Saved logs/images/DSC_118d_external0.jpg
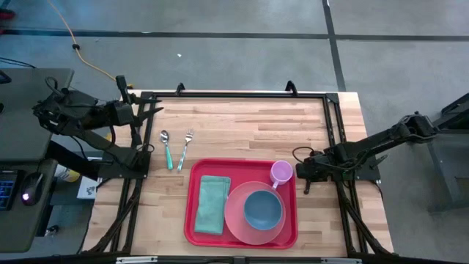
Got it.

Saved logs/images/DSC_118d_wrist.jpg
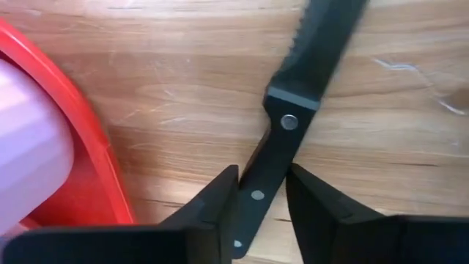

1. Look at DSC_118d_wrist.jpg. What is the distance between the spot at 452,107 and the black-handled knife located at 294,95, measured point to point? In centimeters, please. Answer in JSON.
{"result_cm": 5.4}
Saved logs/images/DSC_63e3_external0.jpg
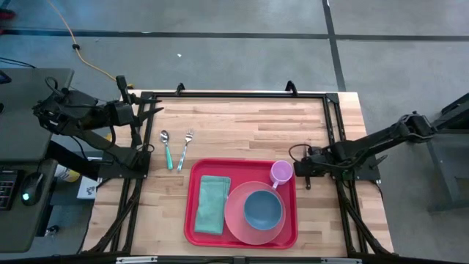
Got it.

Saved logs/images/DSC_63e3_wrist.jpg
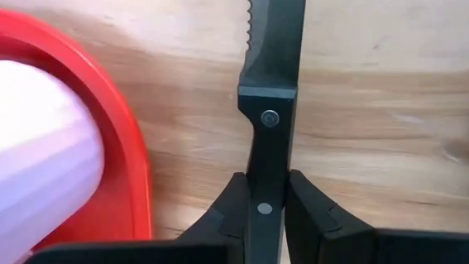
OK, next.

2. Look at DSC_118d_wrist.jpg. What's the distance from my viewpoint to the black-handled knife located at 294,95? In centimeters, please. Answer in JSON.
{"result_cm": 8.7}
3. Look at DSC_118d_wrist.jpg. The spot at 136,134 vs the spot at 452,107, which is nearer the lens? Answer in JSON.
{"result": "spot at 452,107"}
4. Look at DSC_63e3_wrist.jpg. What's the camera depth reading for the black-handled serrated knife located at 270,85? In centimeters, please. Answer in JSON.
{"result_cm": 8.6}
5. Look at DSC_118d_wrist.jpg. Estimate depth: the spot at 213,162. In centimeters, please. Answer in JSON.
{"result_cm": 11.4}
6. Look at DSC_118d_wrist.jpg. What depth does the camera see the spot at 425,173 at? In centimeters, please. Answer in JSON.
{"result_cm": 9.5}
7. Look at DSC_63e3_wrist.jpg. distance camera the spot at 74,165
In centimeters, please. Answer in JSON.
{"result_cm": 11.8}
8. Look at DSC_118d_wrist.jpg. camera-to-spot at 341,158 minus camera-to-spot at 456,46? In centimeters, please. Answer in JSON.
{"result_cm": 2.6}
